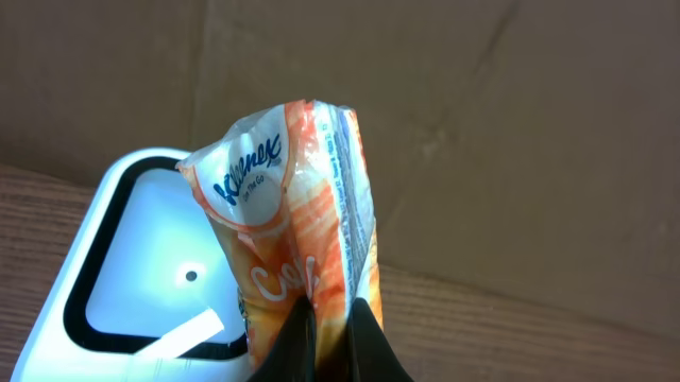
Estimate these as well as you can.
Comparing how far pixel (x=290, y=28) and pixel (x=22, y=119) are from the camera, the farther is pixel (x=22, y=119).
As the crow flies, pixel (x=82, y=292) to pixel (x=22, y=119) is 18 centimetres.
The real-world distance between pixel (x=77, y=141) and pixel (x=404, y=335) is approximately 27 centimetres.
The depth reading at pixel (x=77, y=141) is 24 centimetres.
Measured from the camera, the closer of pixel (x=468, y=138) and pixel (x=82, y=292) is pixel (x=82, y=292).
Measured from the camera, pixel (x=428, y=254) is 30 centimetres away.
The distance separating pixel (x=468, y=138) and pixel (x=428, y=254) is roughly 12 centimetres.
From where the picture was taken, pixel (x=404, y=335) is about 24 centimetres away.
